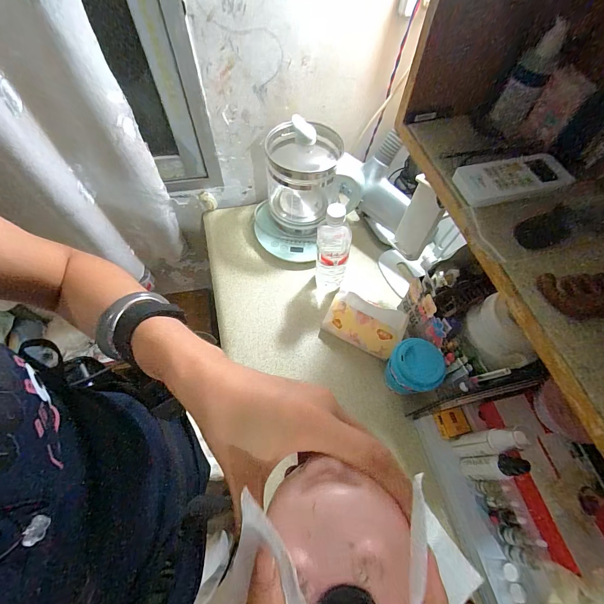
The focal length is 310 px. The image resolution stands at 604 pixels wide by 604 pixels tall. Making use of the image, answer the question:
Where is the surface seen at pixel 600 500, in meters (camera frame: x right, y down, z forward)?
(0.388, 0.257, 0.407)

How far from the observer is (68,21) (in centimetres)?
44.7

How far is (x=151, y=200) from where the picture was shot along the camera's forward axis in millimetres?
729

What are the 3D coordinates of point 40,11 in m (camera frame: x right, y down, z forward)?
(-0.362, -0.402, 0.433)

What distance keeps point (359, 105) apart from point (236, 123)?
0.822 feet

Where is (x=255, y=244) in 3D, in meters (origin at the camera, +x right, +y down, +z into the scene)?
(-0.109, -0.135, 0.739)

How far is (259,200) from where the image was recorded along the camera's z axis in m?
0.795

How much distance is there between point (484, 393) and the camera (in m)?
0.485

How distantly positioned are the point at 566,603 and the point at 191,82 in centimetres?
94.6

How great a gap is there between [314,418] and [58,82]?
66.5 centimetres

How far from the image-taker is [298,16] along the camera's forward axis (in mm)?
510

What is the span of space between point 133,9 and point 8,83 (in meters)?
0.226

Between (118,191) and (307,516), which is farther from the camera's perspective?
(118,191)

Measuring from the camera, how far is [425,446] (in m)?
0.526

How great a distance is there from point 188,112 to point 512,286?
62.7cm

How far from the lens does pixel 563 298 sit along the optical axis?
28.9cm

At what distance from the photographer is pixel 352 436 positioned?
0.620 feet

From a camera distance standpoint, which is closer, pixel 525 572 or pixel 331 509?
pixel 331 509

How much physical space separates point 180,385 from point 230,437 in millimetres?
53

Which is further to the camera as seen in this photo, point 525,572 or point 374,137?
point 374,137

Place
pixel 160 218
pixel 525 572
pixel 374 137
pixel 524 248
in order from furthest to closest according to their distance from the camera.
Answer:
pixel 160 218
pixel 374 137
pixel 525 572
pixel 524 248

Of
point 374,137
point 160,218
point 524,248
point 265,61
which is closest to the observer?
point 524,248

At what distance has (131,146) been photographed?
0.619 meters
